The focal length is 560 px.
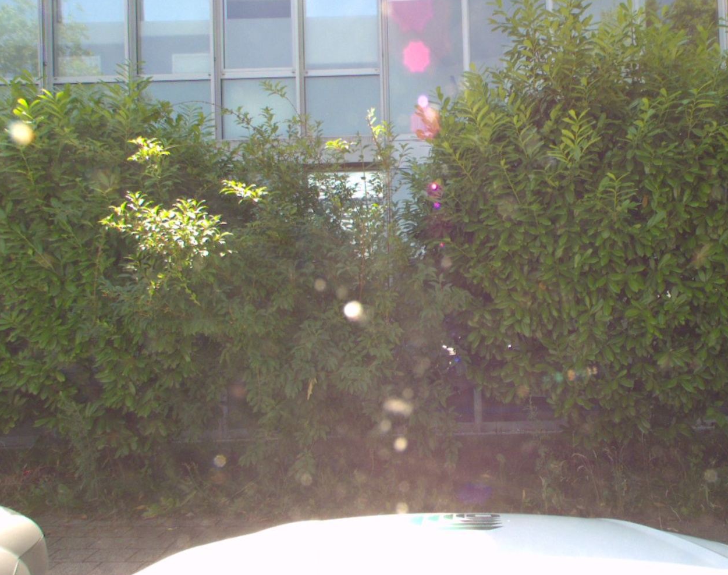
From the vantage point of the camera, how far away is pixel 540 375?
3995 mm

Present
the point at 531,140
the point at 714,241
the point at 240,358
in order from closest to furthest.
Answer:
the point at 714,241 < the point at 531,140 < the point at 240,358

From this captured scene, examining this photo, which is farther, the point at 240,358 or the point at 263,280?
the point at 240,358

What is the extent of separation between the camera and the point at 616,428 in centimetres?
409

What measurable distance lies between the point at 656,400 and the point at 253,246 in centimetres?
300

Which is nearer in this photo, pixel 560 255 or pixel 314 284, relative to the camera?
pixel 560 255

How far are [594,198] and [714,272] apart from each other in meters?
0.94

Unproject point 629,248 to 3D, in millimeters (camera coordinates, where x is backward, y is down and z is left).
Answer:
(-3480, -254, -1745)

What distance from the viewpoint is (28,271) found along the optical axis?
4255mm

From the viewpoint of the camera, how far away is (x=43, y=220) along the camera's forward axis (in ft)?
14.6

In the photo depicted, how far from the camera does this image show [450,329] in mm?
4631

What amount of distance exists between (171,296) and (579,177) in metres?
2.72

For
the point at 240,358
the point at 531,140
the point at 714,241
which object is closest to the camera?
the point at 714,241

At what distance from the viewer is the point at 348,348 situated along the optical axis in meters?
3.82

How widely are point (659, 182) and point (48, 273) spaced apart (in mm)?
4165

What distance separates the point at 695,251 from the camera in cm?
350

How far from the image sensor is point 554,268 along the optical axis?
3.64 meters

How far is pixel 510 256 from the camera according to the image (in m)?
3.81

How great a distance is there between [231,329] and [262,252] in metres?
0.81

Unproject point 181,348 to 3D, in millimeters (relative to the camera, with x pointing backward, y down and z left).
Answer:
(-4447, 454, 1318)

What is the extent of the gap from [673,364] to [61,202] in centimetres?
469

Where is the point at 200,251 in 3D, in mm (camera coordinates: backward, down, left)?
(-3599, -214, 951)

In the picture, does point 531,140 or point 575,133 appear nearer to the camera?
point 575,133
